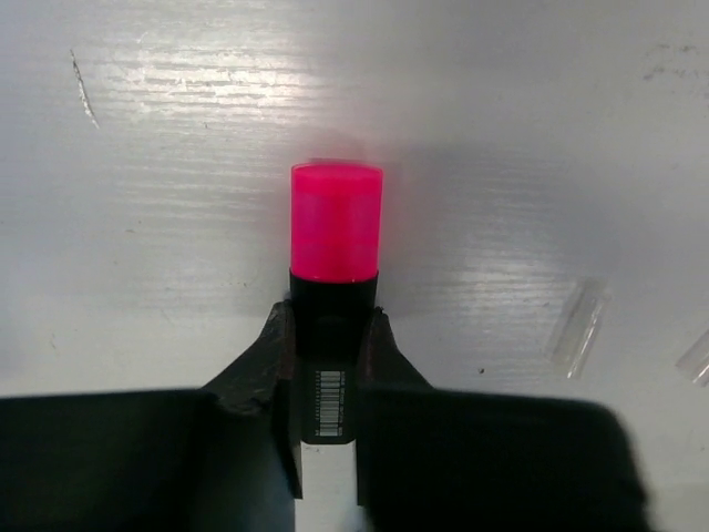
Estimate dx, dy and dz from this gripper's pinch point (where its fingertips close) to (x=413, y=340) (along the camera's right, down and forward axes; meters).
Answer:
(0.028, 0.009, 0.010)

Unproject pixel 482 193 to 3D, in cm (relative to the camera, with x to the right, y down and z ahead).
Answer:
(4.0, -2.4, 13.7)

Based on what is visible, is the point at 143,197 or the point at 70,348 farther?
the point at 70,348

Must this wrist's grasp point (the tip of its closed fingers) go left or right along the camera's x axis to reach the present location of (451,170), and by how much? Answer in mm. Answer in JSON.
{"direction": "right", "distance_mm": 36}

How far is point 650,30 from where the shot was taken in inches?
4.67

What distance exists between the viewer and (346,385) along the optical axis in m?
0.145

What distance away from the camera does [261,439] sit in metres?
0.081

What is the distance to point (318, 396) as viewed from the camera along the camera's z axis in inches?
5.79

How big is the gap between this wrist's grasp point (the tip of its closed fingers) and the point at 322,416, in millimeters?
35

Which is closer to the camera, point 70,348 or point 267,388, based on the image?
point 267,388

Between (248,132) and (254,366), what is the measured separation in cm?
7.2

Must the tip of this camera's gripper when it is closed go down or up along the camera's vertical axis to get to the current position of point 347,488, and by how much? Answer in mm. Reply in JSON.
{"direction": "down", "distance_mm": 80}

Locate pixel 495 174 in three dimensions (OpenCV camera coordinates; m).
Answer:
(0.044, -0.030, 0.135)

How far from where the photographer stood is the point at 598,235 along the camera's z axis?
0.144 metres

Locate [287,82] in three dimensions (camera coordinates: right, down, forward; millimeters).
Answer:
(-19, -53, 123)

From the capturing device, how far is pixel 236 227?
14.1 centimetres

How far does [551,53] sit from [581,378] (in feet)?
0.387

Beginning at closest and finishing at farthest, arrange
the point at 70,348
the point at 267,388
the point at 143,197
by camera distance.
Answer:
the point at 267,388 → the point at 143,197 → the point at 70,348

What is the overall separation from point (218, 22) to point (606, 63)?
0.108 meters

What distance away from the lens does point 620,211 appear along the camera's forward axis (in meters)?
0.140

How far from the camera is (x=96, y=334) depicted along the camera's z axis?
157 millimetres

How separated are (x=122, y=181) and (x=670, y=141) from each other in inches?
6.65

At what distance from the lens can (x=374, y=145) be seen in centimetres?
13.1

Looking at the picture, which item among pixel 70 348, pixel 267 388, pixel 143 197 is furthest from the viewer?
pixel 70 348

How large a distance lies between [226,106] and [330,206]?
0.142 feet

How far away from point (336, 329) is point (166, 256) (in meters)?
0.062

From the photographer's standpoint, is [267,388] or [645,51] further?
[645,51]
